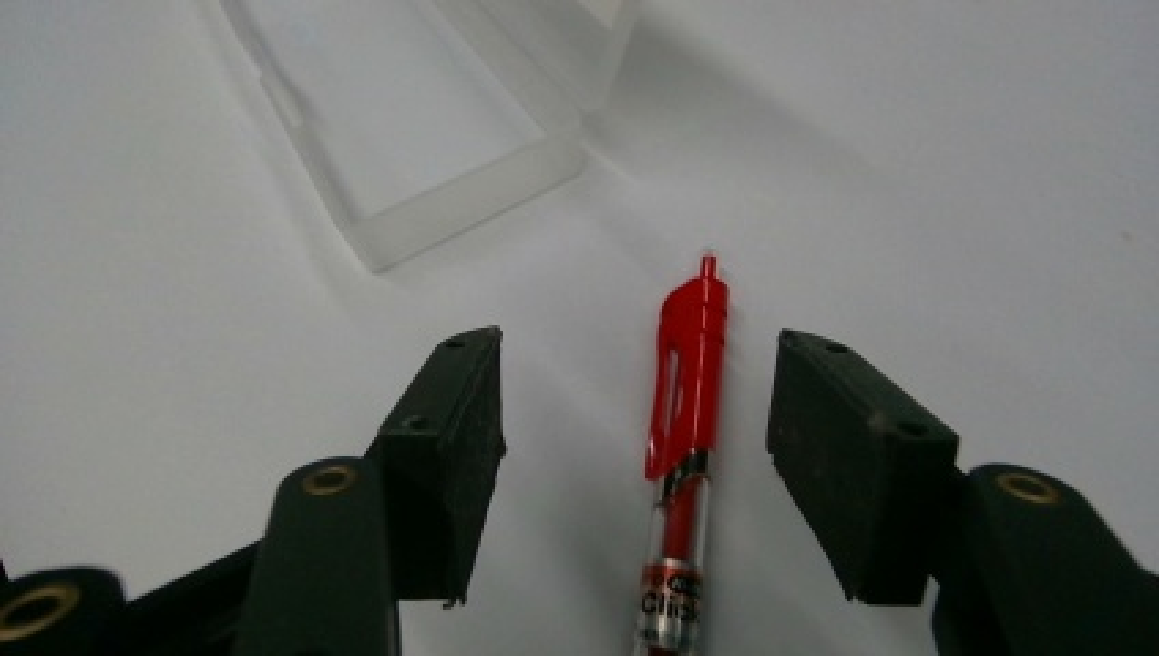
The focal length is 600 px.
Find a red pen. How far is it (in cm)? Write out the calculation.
Position in the image: (692, 312)
Opposite edges: (649, 452), (709, 458)
Size in the image = √((709 − 649)² + (458 − 452)²) = 60 px
Physical size ≈ 1.4 cm
Distance = focal length × physical size ÷ size in the image = 600 × 1.4 ÷ 60 = 14.0 cm
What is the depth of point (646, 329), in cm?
15.1
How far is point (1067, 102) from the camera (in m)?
0.18
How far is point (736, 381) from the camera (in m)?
0.14
